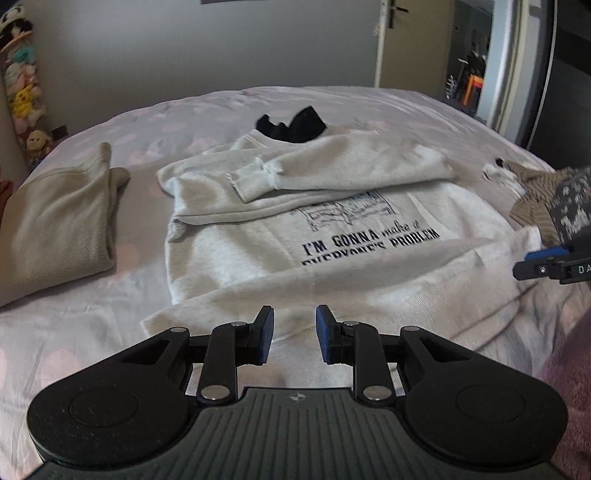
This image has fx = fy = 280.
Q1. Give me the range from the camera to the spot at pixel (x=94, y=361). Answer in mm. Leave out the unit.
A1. 222

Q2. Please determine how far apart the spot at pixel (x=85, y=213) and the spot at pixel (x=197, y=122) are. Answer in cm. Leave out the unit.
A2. 50.3

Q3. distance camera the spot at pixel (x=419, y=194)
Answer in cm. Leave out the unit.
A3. 45.5

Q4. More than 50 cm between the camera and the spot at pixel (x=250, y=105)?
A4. yes

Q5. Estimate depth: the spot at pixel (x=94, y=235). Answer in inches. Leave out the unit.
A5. 11.6

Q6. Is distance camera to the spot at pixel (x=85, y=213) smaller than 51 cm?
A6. yes

